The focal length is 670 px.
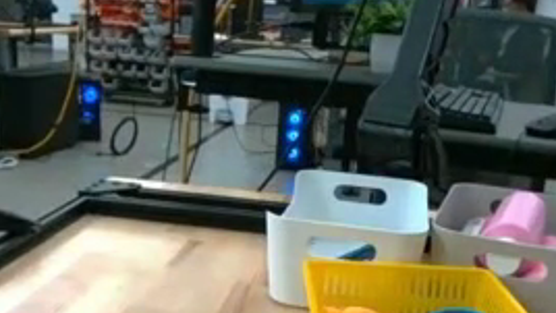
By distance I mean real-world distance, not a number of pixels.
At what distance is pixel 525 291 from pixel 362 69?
0.78 m

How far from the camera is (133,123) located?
15.154 ft

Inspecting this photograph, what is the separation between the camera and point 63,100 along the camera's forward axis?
13.501 ft

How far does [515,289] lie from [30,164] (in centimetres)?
378.6

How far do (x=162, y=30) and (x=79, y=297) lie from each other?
13.876 ft

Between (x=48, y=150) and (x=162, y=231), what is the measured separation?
3.63 metres

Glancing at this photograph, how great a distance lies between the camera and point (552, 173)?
1141 millimetres

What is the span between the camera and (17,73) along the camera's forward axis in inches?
151.10

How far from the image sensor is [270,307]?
1.859ft

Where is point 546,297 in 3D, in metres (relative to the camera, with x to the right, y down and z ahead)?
(0.219, 0.115, 0.534)

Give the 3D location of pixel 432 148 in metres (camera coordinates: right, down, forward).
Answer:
(0.166, -0.007, 0.726)

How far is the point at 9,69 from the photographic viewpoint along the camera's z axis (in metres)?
3.85

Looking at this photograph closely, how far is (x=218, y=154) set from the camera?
12.924ft

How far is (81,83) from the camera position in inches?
164.61

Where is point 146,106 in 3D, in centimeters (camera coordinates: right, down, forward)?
(-96.2, -35.0, 499.4)

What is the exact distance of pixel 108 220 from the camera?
2.536ft

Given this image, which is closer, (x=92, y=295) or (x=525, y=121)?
(x=92, y=295)

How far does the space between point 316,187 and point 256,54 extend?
2.265 feet

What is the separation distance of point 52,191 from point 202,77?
2.44m
